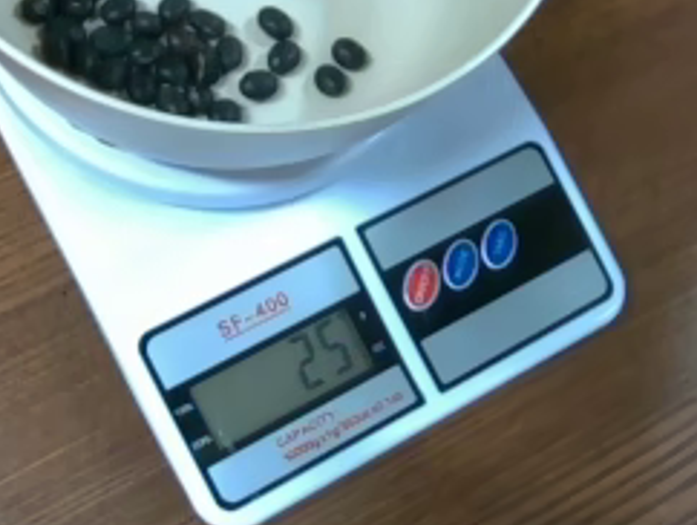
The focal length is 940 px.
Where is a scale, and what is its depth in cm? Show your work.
Location: (329, 292)
Edge pixels: (84, 291), (504, 69)
Span in pixels = √((504 − 84)² + (291 − 69)²) = 475 px
True span ≈ 14.9 cm
Depth = focal length × true span / span in pixels = 940 × 14.9 / 475 = 29.5 cm
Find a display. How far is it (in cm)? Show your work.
Location: (298, 370)
Edge pixels: (204, 421), (357, 335)
Span in pixels = √((357 − 204)² + (421 − 335)²) = 176 px
True span ≈ 5.1 cm
Depth = focal length × true span / span in pixels = 940 × 5.1 / 176 = 27.2 cm
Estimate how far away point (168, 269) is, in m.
0.268
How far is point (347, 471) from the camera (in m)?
0.270
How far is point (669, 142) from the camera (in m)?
0.330
